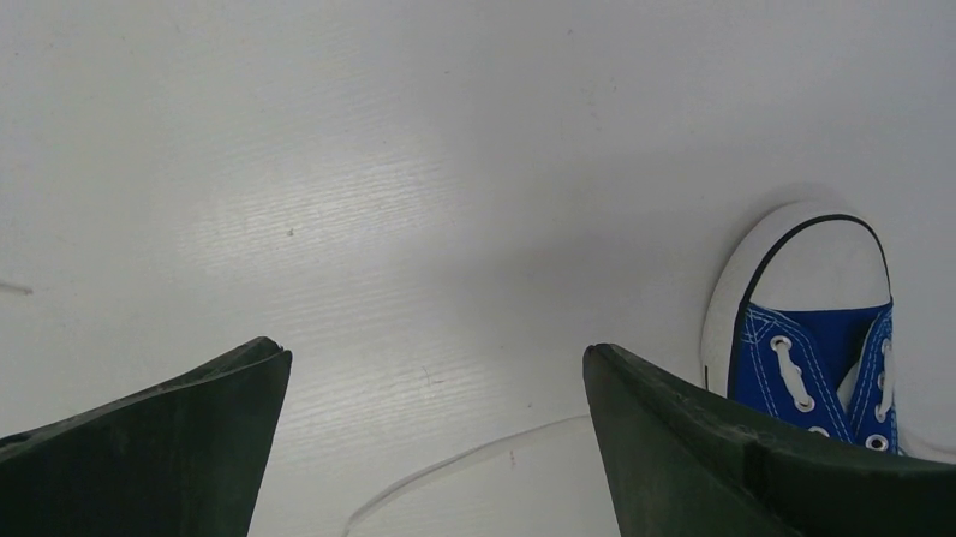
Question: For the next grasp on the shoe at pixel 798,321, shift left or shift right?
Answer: right

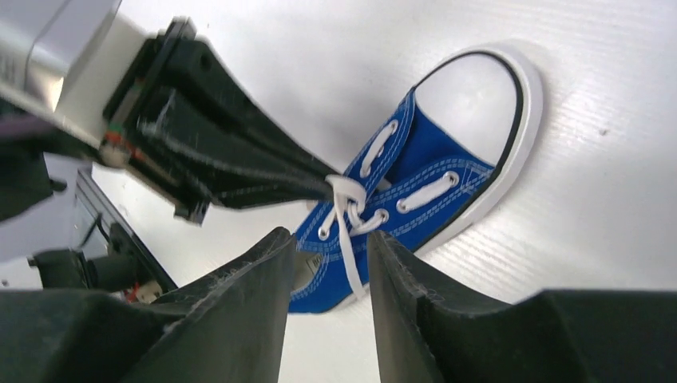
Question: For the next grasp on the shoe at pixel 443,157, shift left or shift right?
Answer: right

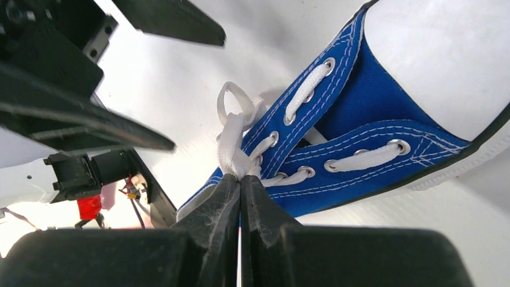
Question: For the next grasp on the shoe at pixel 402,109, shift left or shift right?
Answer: right

